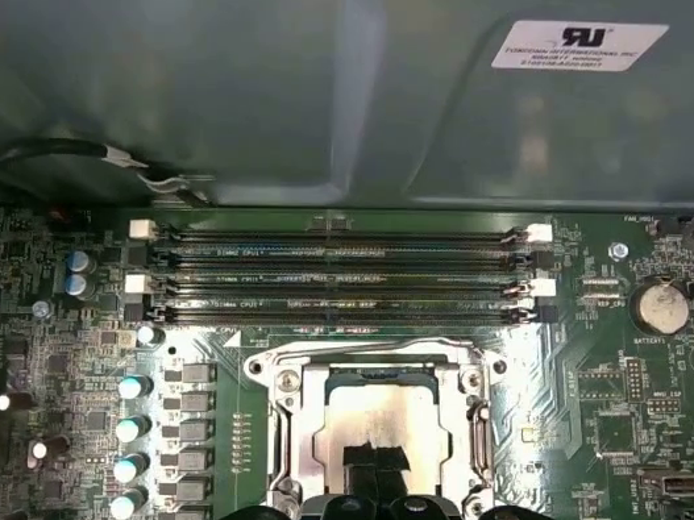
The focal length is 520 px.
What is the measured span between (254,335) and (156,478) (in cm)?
6.4

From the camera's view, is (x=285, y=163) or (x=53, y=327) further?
(x=53, y=327)

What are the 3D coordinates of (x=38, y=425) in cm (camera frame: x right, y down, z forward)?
(-11.6, 6.2, 19.2)

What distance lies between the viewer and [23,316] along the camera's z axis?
20.0 cm

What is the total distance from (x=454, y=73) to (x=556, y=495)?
16.5 centimetres

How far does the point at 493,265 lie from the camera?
0.21 metres

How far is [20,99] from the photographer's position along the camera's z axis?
0.438 feet

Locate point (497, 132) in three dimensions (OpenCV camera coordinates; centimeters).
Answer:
(4.3, -3.6, 14.9)

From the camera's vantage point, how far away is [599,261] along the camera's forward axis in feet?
0.71

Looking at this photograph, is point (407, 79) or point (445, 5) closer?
point (445, 5)

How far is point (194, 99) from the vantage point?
0.446ft

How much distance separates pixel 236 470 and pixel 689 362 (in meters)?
0.19

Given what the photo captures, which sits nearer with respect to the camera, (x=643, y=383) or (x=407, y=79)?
(x=407, y=79)

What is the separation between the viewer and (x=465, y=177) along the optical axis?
0.19 m

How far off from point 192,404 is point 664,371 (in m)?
0.19

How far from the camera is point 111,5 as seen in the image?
101mm

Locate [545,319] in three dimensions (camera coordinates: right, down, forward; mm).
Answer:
(74, 22, 193)

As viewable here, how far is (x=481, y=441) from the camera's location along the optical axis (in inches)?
7.65

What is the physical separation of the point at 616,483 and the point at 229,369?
157 mm

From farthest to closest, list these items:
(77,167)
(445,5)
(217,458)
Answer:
(217,458), (77,167), (445,5)

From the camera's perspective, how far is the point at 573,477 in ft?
0.65

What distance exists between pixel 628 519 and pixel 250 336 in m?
0.16

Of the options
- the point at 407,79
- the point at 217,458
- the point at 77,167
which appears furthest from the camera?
the point at 217,458
